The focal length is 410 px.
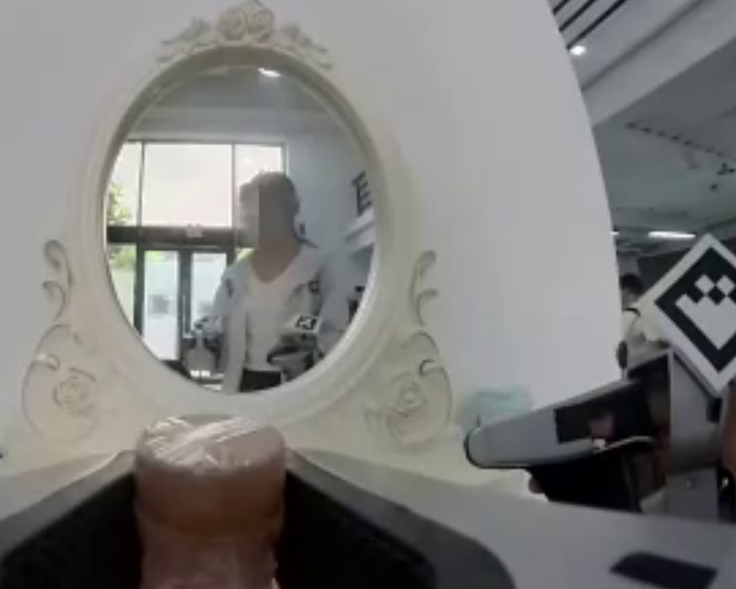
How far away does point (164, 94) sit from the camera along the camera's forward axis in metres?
0.58

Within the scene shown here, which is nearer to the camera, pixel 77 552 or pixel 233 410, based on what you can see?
pixel 77 552

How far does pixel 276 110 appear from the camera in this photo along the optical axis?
0.66 meters

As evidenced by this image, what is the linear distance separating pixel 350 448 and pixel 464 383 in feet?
0.72

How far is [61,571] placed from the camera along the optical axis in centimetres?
5.8

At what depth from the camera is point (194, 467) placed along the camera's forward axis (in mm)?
86

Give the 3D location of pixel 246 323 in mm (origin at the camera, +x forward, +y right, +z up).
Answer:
(613, -181, -46)

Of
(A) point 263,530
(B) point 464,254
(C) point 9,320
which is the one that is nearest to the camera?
(A) point 263,530

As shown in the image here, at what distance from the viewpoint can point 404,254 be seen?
679 mm

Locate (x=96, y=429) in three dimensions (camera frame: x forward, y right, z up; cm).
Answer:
(48.5, -36.5, -20.6)

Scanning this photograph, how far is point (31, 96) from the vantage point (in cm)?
47.2

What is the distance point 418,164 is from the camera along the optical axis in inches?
28.27

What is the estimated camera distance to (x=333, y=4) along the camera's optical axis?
69.2 cm

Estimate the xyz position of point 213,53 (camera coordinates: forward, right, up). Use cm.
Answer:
(58.7, -23.5, 40.9)

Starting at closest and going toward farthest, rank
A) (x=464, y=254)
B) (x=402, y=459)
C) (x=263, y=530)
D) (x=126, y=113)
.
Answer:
1. (x=263, y=530)
2. (x=126, y=113)
3. (x=402, y=459)
4. (x=464, y=254)

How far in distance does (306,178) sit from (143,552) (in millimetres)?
638

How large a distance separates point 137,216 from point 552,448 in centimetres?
58.8

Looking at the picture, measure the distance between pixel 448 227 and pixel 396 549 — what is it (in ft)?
2.26

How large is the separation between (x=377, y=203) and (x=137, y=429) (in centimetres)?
51.6

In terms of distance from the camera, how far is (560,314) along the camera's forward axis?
2.723 ft

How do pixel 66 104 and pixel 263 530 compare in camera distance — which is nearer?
pixel 263 530

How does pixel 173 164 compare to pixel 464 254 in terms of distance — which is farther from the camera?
pixel 464 254

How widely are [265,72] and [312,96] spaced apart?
0.09 metres
